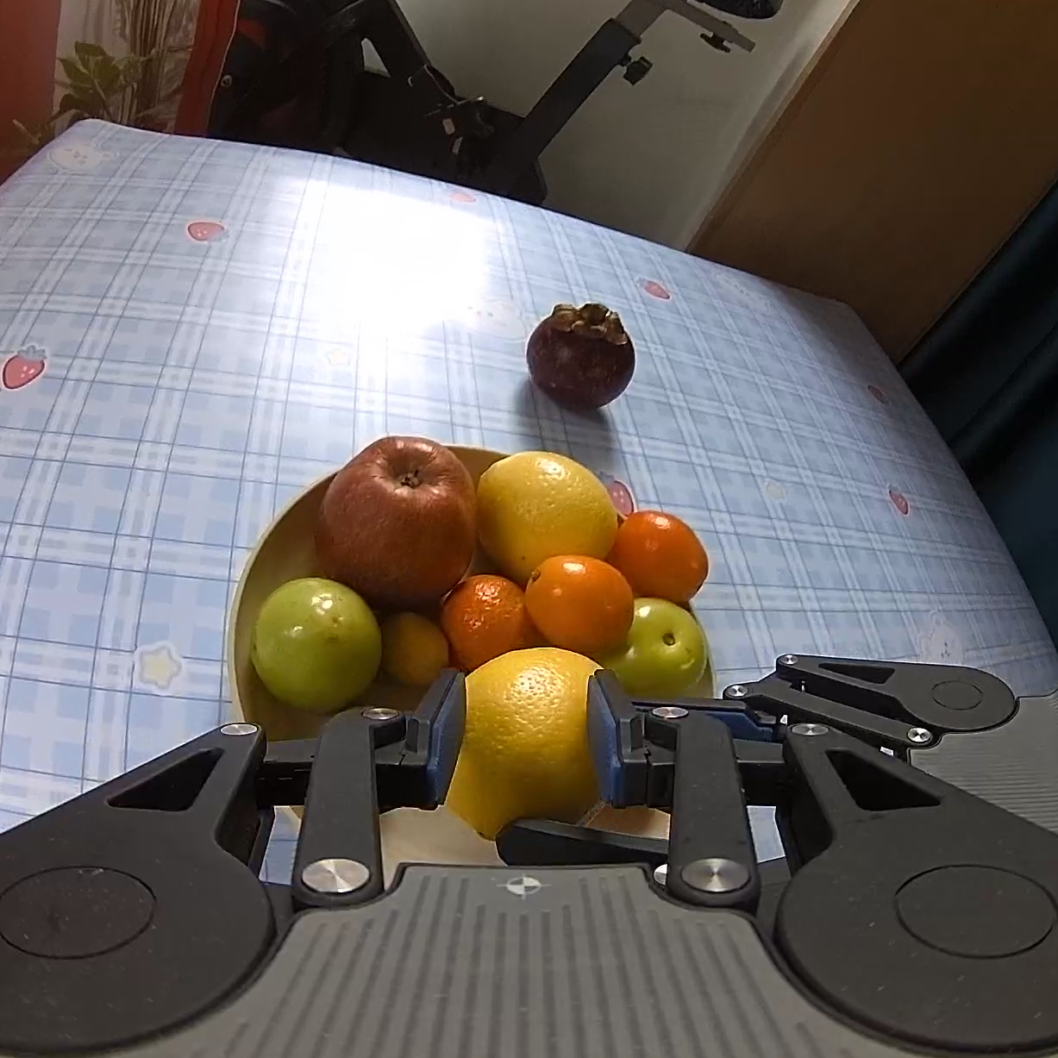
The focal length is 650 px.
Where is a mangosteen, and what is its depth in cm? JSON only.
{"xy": [579, 355], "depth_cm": 31.3}
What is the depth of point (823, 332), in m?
0.579
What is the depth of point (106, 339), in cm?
25.3
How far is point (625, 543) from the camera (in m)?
0.254
